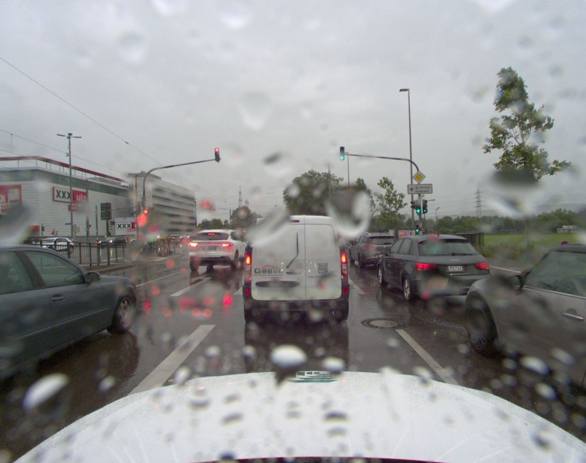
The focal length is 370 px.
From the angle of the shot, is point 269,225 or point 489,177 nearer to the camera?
point 269,225

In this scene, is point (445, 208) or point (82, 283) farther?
point (445, 208)

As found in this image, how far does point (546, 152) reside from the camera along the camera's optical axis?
48.4ft

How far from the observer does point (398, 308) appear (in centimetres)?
732

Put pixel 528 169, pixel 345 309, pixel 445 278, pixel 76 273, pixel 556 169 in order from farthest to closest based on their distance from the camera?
pixel 528 169 > pixel 556 169 > pixel 445 278 > pixel 345 309 > pixel 76 273

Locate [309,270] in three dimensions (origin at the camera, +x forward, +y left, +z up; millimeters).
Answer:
(5893, -272, -613)

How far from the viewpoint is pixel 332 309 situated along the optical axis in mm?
5908

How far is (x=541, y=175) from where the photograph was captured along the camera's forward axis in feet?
53.4

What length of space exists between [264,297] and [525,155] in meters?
15.0

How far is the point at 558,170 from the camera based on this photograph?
15.3 m

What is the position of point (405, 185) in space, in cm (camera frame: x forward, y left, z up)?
(2299, -698, 283)

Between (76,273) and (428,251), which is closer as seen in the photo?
(76,273)

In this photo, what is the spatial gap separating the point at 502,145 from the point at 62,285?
17.8m

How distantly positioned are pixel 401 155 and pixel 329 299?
62.3ft

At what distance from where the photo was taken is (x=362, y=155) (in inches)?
912

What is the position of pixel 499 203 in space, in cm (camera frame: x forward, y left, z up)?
(2120, -1187, 157)

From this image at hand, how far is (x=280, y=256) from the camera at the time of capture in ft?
19.4

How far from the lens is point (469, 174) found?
21.8m

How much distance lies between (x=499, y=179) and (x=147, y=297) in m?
20.6

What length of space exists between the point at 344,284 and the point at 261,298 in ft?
4.32

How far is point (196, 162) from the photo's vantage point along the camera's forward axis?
23345mm

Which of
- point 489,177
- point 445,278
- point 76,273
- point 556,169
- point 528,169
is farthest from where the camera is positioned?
point 489,177

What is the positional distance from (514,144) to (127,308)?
17372 mm
